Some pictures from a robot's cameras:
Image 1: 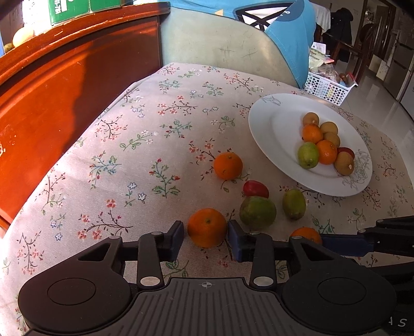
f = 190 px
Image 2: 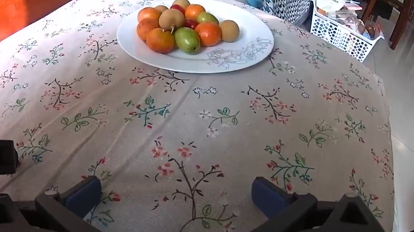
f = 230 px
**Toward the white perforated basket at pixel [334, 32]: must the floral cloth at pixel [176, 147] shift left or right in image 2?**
Right

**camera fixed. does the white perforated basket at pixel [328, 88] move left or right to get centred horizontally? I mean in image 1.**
Left

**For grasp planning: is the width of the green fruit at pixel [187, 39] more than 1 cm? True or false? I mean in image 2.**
True

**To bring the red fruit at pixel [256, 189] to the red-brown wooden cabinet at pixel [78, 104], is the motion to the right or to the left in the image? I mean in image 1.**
Left

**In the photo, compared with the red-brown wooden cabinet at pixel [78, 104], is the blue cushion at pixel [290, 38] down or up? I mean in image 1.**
Up

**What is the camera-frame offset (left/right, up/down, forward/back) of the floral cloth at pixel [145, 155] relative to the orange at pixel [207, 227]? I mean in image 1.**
Left by 7.6 cm, up by 6.6 cm and forward by 8.1 cm

